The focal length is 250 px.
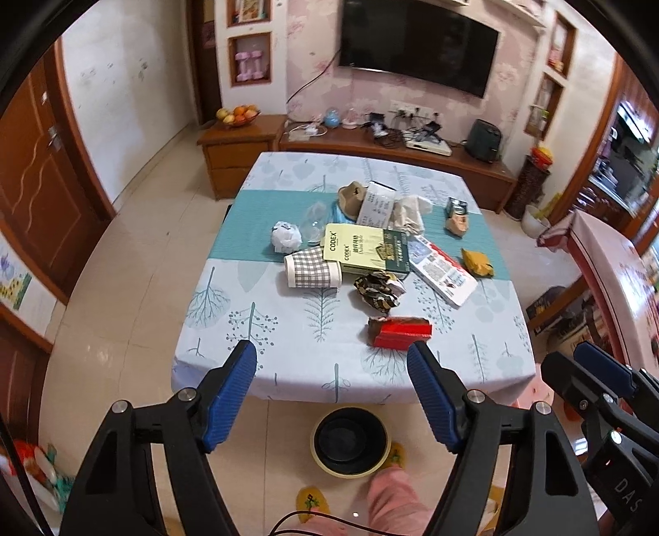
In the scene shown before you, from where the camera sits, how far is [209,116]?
96.83 inches

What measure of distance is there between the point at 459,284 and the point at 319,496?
83.7cm

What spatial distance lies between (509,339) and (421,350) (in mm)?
429

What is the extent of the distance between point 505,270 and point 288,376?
20.38 inches

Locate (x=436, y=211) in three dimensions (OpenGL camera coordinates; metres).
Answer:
(0.274, 0.172, -0.588)

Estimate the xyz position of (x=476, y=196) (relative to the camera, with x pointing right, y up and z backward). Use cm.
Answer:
(112.6, 62.9, -161.5)

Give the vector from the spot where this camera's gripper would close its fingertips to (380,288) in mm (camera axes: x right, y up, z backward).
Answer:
(81, 20, -258)

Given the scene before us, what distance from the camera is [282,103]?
54.46 inches

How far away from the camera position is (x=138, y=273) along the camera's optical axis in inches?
46.58

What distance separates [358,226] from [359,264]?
8.5cm

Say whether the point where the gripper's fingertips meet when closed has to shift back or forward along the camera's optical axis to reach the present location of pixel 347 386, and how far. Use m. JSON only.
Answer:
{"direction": "forward", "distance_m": 0.214}

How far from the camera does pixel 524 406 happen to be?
0.613 metres

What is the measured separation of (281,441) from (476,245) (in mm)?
915

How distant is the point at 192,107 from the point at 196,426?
353.2 cm

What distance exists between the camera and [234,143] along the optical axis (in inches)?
48.62

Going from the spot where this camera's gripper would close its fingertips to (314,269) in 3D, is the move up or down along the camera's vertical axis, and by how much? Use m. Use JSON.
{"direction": "up", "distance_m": 0.049}

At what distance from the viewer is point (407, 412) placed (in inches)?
34.94

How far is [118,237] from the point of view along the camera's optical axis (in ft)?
4.437

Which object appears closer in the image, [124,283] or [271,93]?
[124,283]

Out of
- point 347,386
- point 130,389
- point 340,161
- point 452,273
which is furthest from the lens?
point 130,389

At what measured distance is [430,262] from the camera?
0.469m

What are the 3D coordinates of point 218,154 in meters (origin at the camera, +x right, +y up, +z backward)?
(-0.654, 0.742, -1.287)

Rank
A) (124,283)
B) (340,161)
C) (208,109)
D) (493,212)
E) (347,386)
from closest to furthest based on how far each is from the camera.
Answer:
1. (347,386)
2. (340,161)
3. (124,283)
4. (493,212)
5. (208,109)

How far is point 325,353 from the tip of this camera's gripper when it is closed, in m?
0.250

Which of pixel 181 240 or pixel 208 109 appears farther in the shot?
pixel 208 109

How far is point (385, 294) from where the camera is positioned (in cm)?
39.6

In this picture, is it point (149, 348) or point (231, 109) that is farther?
point (231, 109)
